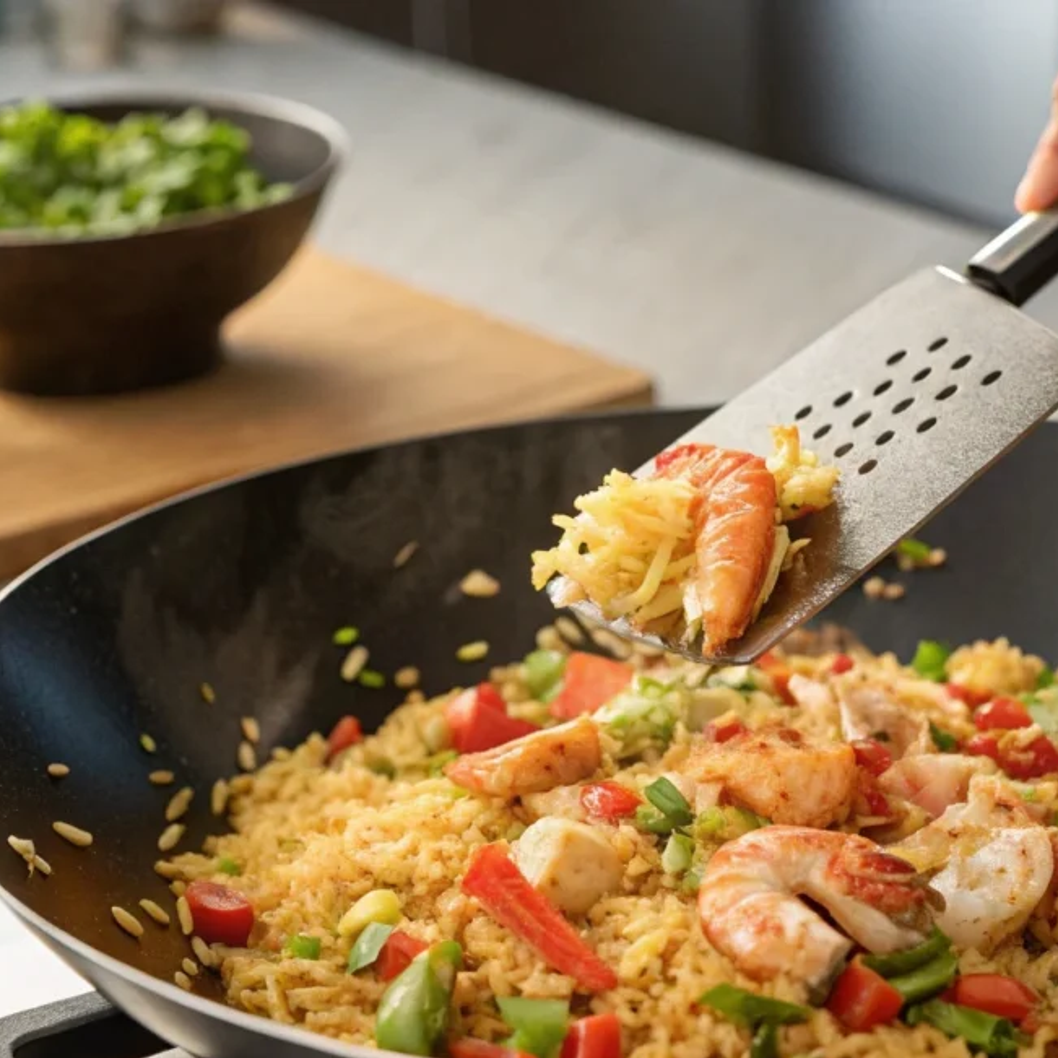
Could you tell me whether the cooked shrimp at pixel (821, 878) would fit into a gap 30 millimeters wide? no
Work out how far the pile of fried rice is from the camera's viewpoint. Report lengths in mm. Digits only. 616
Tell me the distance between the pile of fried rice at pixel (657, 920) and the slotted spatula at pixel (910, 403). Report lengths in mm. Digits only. 146
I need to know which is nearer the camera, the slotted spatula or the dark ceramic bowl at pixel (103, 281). slotted spatula
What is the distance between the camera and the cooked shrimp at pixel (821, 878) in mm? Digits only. 606
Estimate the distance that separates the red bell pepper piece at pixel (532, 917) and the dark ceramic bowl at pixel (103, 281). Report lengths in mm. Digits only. 405
